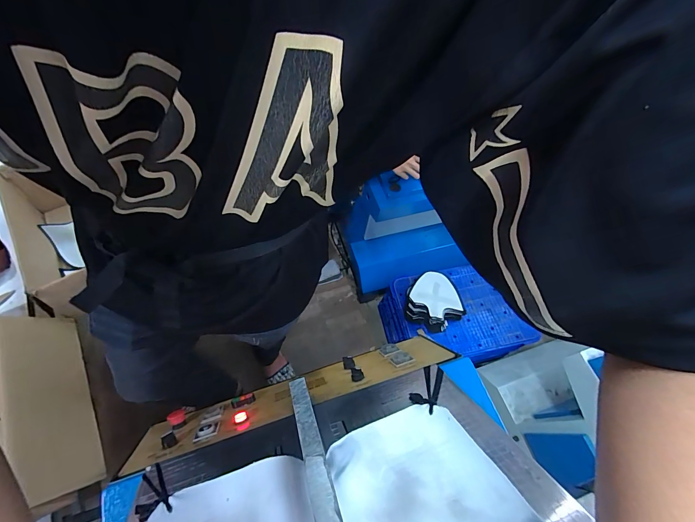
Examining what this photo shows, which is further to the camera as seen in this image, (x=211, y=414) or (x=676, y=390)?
(x=211, y=414)

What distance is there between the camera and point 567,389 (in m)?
1.395

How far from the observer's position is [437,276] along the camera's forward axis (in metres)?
1.451

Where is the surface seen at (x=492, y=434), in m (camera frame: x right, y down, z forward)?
(0.188, 0.226, 0.433)

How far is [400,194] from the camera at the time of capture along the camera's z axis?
116.6 centimetres

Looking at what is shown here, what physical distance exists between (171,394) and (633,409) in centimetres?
88.3

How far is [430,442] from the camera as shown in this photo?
42.4cm

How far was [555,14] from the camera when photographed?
0.131 metres

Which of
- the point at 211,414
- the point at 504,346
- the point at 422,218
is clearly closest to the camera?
the point at 211,414

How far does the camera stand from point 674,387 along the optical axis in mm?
177

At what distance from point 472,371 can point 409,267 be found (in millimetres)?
944

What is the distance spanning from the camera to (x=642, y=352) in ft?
0.600

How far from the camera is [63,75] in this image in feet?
0.534

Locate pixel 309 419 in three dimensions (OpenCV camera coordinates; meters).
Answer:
(-0.031, 0.129, 0.265)

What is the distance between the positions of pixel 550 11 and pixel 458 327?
1440mm

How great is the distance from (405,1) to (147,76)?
13.9 cm

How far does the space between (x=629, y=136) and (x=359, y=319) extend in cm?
136.9

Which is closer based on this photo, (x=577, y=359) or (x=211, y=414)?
(x=211, y=414)

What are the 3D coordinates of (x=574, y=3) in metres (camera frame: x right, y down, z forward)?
(0.086, -0.097, 0.126)

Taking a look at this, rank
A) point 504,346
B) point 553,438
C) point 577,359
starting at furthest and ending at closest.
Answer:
1. point 504,346
2. point 553,438
3. point 577,359

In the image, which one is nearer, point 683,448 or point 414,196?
point 683,448

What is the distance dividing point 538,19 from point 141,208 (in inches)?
11.24

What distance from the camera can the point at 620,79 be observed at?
0.135 metres
